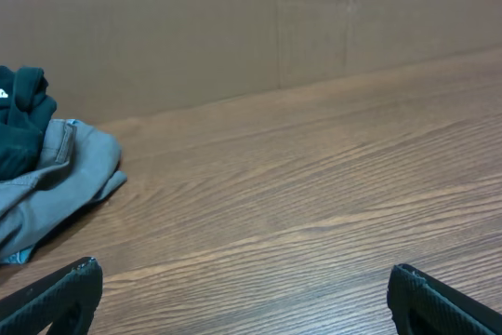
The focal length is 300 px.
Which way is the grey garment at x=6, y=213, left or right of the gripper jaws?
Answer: left
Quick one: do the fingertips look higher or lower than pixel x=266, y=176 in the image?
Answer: lower
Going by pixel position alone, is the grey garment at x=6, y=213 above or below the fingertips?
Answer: above
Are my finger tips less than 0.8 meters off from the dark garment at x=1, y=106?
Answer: yes
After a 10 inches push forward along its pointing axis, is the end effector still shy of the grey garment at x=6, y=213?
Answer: no
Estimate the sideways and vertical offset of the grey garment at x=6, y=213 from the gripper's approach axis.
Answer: left by 0.229 meters / down by 0.092 meters
